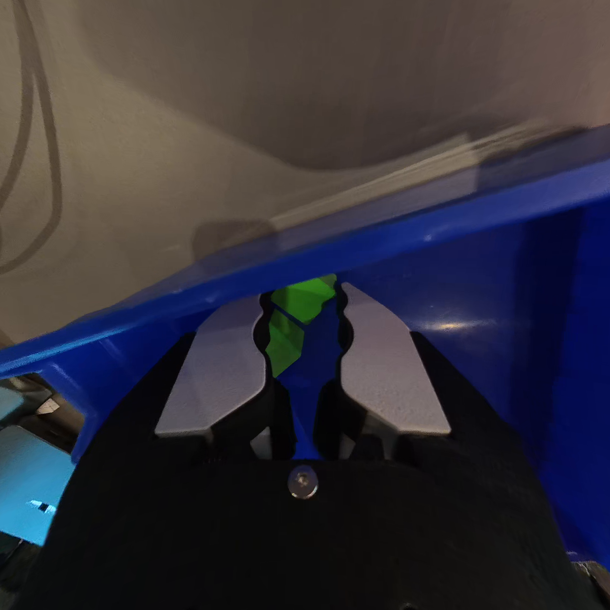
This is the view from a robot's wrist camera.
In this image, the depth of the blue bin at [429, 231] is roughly 3.5 cm.
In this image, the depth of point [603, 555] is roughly 17.3 cm.
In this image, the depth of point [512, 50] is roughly 9.8 cm.
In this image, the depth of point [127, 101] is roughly 11.6 cm.
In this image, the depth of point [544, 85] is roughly 10.2 cm.
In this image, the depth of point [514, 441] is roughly 6.0 cm.
